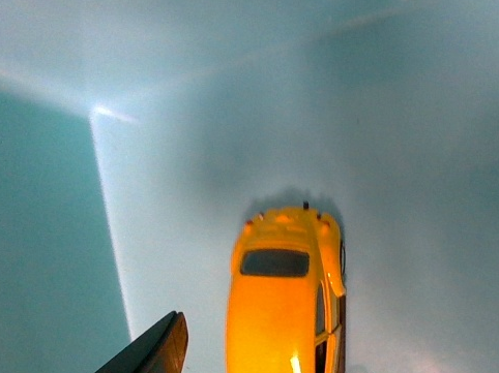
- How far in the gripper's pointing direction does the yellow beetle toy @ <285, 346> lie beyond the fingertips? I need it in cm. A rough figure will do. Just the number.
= 3
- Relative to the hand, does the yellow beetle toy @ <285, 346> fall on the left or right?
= left
